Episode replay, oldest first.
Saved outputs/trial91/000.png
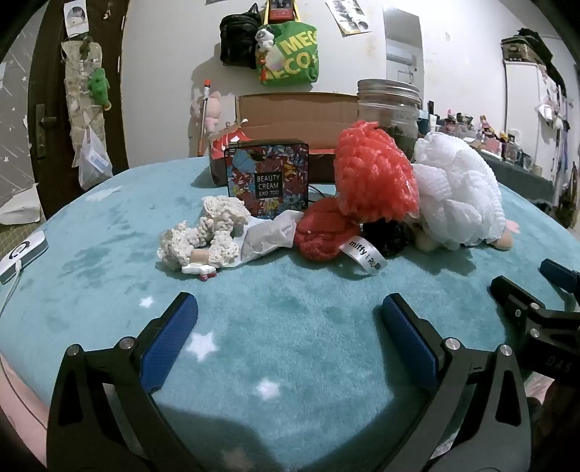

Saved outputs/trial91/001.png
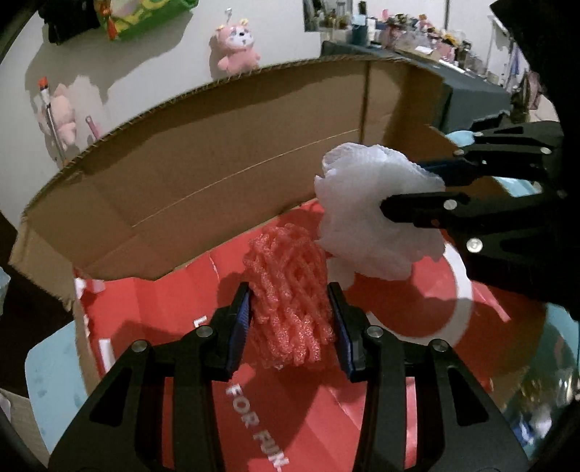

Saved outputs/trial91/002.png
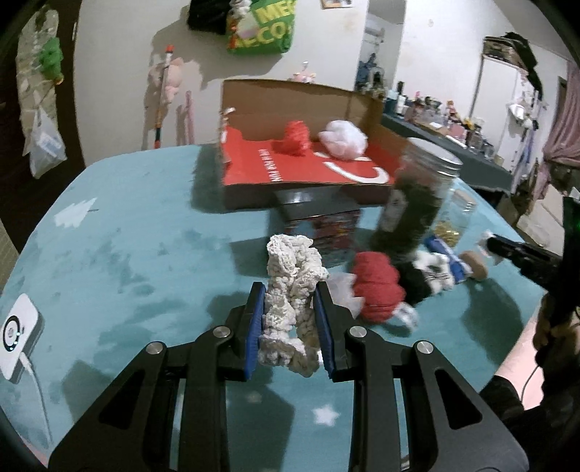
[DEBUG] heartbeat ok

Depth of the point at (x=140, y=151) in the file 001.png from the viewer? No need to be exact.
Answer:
4 inches.
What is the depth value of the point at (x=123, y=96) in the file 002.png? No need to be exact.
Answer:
32 inches.
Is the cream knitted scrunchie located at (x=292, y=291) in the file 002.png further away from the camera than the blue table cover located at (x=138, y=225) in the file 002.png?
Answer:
No.
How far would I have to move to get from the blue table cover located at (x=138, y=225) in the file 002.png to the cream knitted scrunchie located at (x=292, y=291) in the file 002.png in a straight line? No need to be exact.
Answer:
8 inches.
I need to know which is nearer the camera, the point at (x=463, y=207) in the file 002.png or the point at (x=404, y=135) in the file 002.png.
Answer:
The point at (x=463, y=207) in the file 002.png.
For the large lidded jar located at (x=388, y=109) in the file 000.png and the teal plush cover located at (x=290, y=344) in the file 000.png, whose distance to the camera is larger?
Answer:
The large lidded jar.
